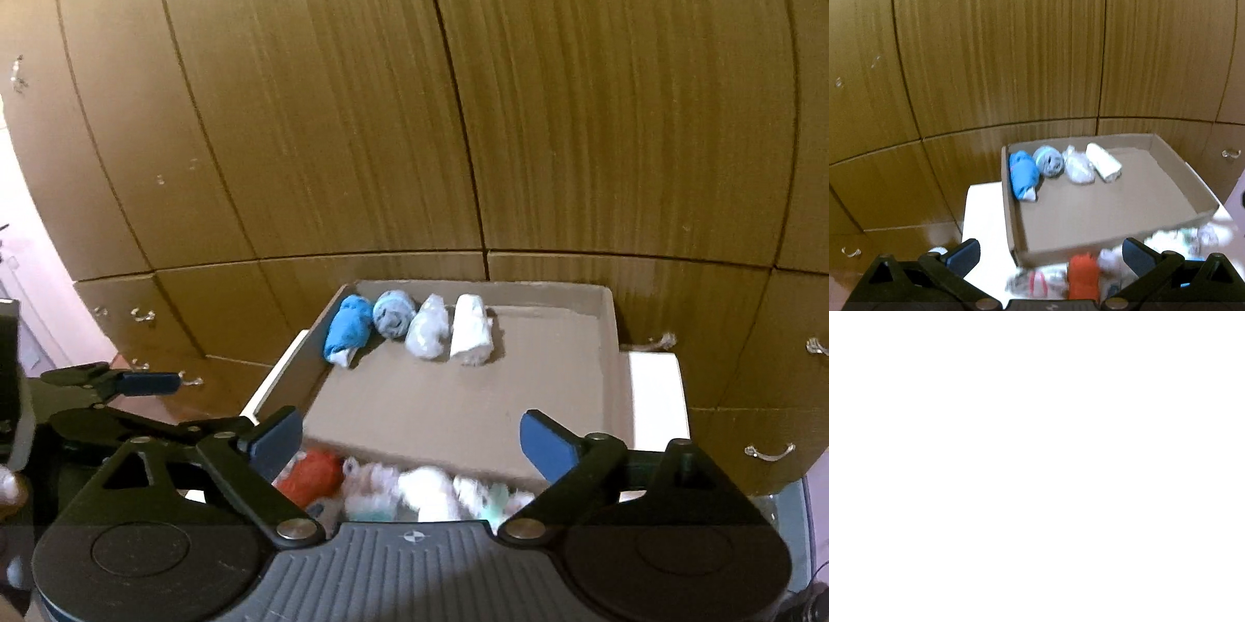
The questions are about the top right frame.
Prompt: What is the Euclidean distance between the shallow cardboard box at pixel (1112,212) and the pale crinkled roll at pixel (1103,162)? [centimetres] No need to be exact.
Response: 10 centimetres

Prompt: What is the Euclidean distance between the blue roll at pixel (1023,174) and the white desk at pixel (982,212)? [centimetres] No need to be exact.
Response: 9 centimetres

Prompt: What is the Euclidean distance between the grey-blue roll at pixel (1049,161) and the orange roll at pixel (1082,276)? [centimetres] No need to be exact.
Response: 20 centimetres

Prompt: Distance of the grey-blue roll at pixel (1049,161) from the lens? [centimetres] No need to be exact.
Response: 36 centimetres

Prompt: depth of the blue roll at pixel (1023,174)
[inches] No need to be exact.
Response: 13 inches

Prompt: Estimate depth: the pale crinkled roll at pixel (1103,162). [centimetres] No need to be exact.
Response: 36 centimetres

